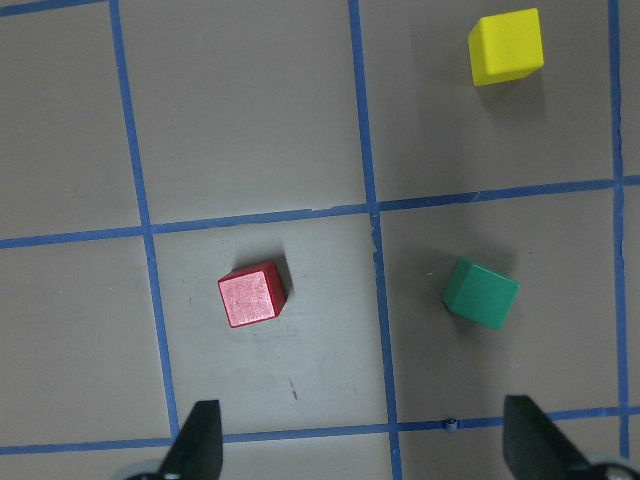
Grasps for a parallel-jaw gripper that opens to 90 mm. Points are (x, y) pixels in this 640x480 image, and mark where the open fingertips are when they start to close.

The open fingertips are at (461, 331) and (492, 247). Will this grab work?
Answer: Yes

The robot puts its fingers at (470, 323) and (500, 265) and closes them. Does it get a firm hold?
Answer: Yes

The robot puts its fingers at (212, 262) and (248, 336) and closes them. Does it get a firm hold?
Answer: Yes

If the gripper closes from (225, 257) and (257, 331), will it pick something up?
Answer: Yes

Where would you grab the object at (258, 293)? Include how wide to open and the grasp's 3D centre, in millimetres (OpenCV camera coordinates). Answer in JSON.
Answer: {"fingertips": [[239, 256], [258, 328]], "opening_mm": 77, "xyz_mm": [-75, 52, 472]}

